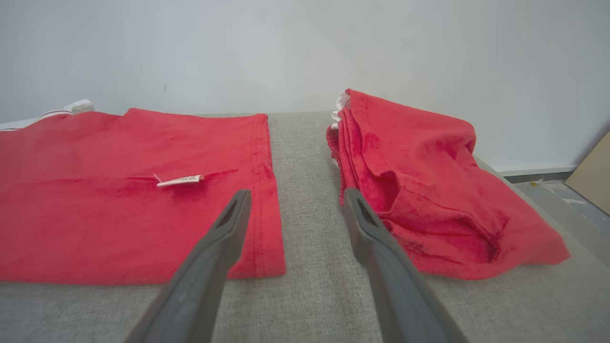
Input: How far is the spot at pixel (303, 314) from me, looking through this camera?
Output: Roughly 0.128 meters.
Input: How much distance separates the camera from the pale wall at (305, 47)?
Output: 0.433 meters from the camera.
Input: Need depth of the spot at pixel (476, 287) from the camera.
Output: The depth is 0.147 meters.
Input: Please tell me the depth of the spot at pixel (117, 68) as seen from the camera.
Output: Around 0.408 meters.
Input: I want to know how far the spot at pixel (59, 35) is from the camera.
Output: I'd say 0.363 meters.
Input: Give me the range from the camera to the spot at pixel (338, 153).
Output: Estimated at 0.207 meters.
